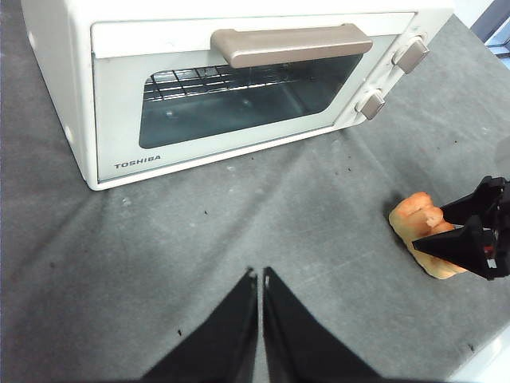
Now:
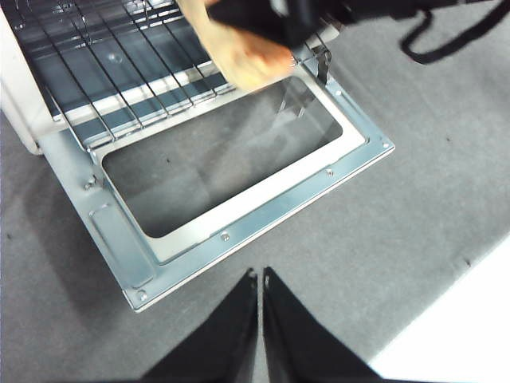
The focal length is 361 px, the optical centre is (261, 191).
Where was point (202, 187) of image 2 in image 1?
[235, 243]
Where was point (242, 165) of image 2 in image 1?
[271, 226]
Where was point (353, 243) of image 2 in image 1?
[368, 316]
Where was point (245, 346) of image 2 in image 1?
on the gripper
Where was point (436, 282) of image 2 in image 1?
[442, 364]
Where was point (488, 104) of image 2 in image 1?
hidden
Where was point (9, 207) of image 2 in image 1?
[56, 237]
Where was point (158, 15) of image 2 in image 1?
[214, 84]
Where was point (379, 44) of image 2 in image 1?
[396, 134]
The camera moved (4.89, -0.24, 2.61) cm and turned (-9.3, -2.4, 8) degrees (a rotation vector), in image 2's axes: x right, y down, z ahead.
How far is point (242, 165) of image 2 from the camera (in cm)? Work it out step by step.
In image 1: (271, 226)
Lens distortion: small
With the camera's turn undone = (271, 226) rotated by (9.3, 2.4, -8) degrees = (287, 165)
Shift in x = 287 - 242 = 45 px
Pixels from centre = 287 - 261 = 26 px
Depth = (focal length · move right - pixels from centre · move ahead) / shift = (361 · 4.89 - 26 · 2.61) / 45 = (1765.29 - 67.86) / 45 = 1697.43 / 45 = 37.7 cm
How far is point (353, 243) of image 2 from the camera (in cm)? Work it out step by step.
In image 1: (368, 316)
Lens distortion: small
With the camera's turn undone = (368, 316) rotated by (9.3, 2.4, -8) degrees = (392, 238)
Shift in x = 392 - 353 = 39 px
Pixels from centre = 392 - 261 = 131 px
Depth = (focal length · move right - pixels from centre · move ahead) / shift = (361 · 4.89 - 131 · 2.61) / 39 = (1765.29 - 341.91) / 39 = 1423.38 / 39 = 36.5 cm
